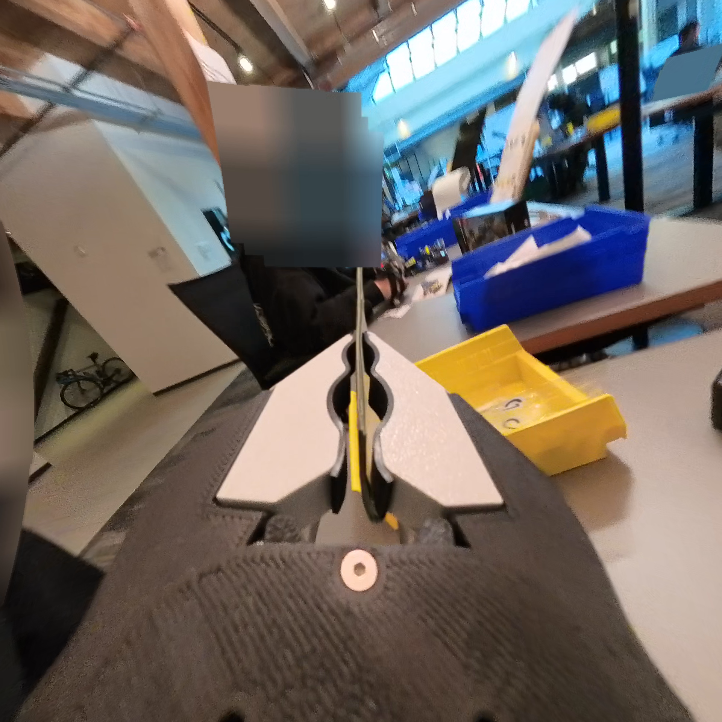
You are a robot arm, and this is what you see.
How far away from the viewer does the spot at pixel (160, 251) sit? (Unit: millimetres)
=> I'd estimate 3608 mm.
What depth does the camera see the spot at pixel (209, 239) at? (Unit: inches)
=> 161.3 in, roughly.
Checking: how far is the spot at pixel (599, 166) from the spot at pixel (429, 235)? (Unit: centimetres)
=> Somewhere around 326.8 cm.
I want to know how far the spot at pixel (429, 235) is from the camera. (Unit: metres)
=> Roughly 1.268 m.
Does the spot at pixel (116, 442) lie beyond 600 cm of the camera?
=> No.
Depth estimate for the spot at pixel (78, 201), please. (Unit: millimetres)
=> That's 3395 mm.
